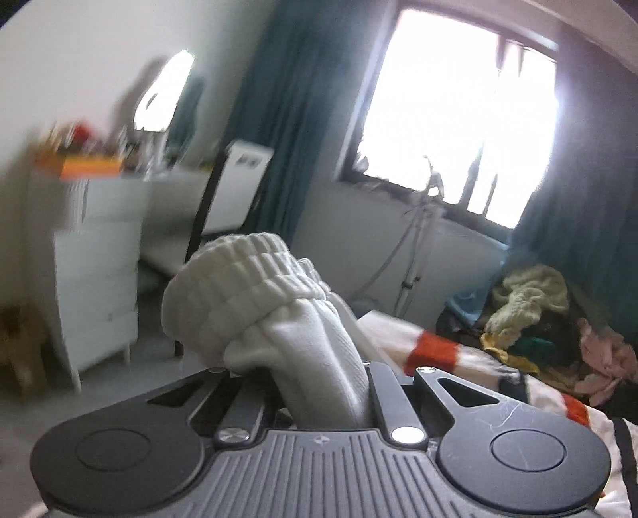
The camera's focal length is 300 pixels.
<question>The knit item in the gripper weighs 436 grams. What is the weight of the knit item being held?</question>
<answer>436 grams</answer>
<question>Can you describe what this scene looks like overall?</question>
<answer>This is a bedroom seen at a tilt, with a gripper in the foreground holding a white ribbed knit item. Behind it are a white desk with drawers, a lit mirror or lamp, a chair and a bright window. A bed with striped bedding and a heap of clothes are on the right.</answer>
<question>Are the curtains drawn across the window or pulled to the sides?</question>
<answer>The curtains are pulled to the sides, leaving the window uncovered.</answer>
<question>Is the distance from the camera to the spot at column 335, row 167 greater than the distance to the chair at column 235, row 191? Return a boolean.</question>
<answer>true</answer>
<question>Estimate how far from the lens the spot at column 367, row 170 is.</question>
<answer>1.8 meters</answer>
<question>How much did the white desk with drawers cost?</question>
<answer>The photo doesn't show what the desk cost, so I can't tell.</answer>
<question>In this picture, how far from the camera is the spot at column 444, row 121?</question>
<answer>1.5 meters</answer>
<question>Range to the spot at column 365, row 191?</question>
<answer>1.7 meters</answer>
